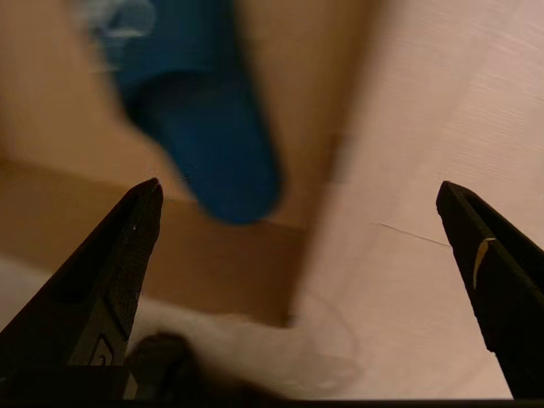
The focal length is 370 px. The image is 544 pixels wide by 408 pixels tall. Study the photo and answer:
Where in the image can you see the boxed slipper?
[213,136]

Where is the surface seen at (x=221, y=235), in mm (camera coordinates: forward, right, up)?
(324, -45, -28)

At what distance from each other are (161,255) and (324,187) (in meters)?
0.15

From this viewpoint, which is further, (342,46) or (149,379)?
(149,379)

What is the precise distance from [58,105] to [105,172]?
0.07m

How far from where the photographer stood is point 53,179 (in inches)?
13.33

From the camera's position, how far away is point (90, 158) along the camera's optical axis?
1.070 ft

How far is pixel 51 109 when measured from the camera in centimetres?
30.3

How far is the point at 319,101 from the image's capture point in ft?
0.84

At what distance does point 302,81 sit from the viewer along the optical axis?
25.1 cm

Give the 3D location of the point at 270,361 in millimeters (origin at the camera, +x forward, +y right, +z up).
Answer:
(448, -3, -194)

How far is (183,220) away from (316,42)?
18.7 centimetres

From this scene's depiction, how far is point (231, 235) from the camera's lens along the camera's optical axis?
1.065ft

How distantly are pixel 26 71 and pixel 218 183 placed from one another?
6.85 inches

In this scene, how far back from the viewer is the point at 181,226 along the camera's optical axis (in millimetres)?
325

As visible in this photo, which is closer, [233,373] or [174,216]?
[174,216]

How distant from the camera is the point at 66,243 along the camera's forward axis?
29.5 centimetres

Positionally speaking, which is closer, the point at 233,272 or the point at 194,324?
the point at 233,272
